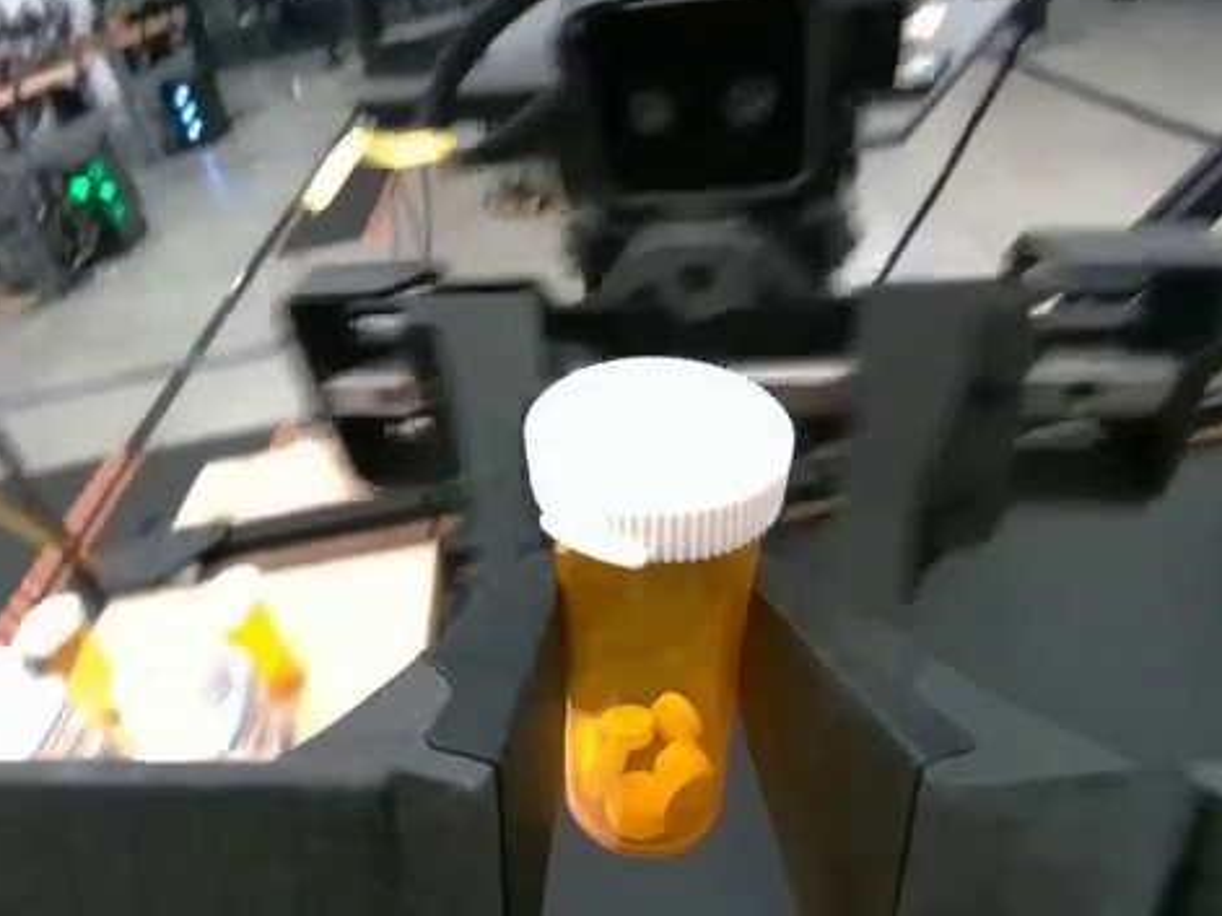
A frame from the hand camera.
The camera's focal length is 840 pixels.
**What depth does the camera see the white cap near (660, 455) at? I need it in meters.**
approximately 0.078 meters

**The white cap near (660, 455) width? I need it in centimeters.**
approximately 2.5 centimeters

